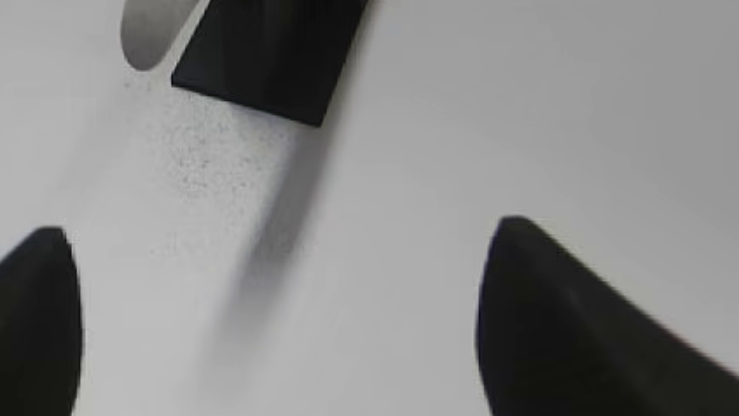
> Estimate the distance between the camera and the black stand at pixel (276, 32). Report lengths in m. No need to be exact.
around 0.39 m
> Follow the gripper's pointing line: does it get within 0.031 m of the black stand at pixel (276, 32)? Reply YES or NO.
NO
